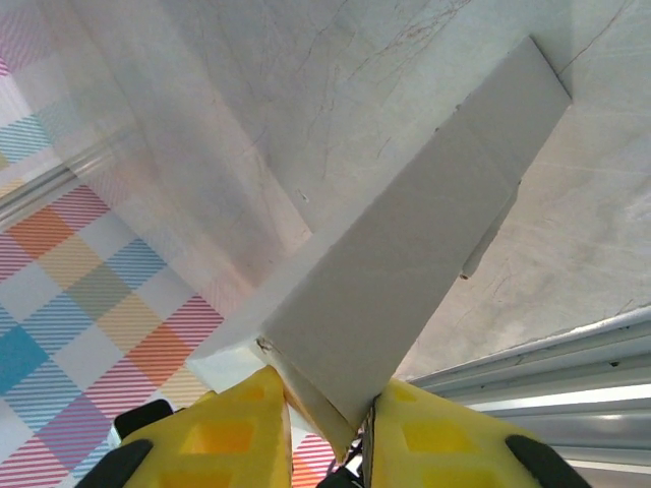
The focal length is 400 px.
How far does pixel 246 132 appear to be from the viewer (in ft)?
0.92

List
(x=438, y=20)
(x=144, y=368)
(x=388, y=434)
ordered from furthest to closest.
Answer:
(x=144, y=368)
(x=438, y=20)
(x=388, y=434)

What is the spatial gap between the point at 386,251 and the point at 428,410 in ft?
0.12

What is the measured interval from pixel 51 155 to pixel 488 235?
2.982 feet

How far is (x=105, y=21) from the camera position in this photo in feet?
1.01

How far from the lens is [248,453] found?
6.1 cm

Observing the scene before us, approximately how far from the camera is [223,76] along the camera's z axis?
0.833 feet

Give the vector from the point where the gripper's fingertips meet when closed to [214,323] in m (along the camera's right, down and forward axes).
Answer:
(-0.213, 0.121, 0.700)

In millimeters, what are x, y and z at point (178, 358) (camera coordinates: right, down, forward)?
(-269, 213, 752)

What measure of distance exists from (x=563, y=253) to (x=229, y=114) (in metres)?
0.22

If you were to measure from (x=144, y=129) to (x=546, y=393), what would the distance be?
0.41 m

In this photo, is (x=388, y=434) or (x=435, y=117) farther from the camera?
(x=435, y=117)

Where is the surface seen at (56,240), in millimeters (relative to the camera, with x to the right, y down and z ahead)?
(-527, -10, 790)

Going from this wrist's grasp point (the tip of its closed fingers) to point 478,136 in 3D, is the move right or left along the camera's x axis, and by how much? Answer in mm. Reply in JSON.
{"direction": "right", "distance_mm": 43}

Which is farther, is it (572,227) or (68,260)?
(68,260)

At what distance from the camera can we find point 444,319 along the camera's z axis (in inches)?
10.54

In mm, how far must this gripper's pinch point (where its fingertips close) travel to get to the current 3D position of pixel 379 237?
39

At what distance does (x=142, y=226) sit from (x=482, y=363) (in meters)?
0.60

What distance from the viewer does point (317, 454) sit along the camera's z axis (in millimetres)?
740

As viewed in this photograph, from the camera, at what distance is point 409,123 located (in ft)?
0.60

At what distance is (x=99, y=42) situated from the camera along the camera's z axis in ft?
1.11

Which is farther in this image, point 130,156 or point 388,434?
point 130,156

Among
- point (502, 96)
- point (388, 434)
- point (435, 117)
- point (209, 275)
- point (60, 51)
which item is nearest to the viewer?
point (388, 434)

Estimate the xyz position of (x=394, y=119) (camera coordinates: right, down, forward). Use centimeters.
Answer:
(3.4, -5.9, 18.7)

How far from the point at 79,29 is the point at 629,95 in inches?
15.98

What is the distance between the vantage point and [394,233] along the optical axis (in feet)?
0.31

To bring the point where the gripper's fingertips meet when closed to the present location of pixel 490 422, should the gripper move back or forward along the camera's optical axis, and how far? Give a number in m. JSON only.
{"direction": "back", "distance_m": 0.025}
